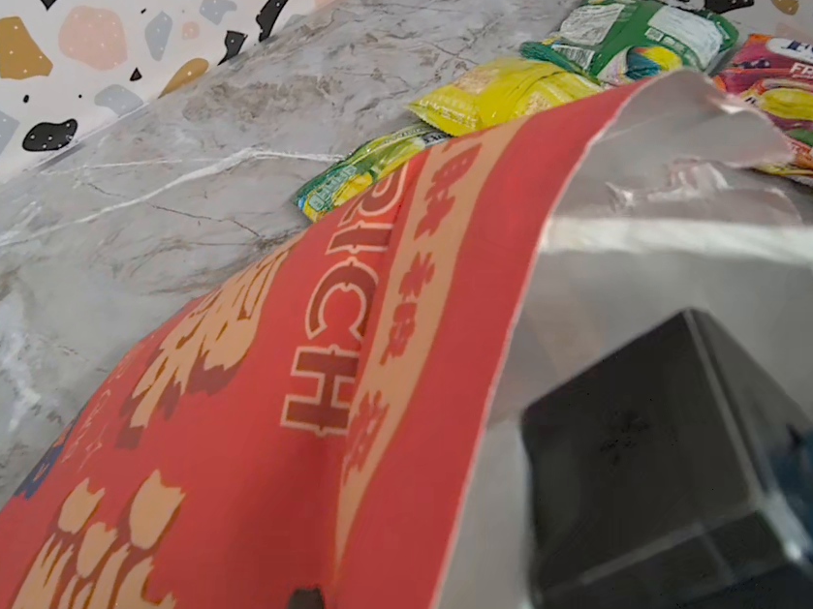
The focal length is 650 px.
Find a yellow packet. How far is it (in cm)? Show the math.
Location: (510, 88)
Opposite edges: (419, 117), (568, 70)
Size in pixels = √((568 − 419)² + (117 − 70)²) = 156 px
True size ≈ 11.8 cm
Distance from the camera = focal length × true size / size in pixels = 650 × 11.8 / 156 = 49.2 cm
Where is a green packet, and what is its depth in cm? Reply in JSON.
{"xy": [626, 35], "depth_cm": 51.8}
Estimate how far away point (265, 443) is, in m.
0.116
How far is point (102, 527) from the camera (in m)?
0.137
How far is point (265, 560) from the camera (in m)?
0.105
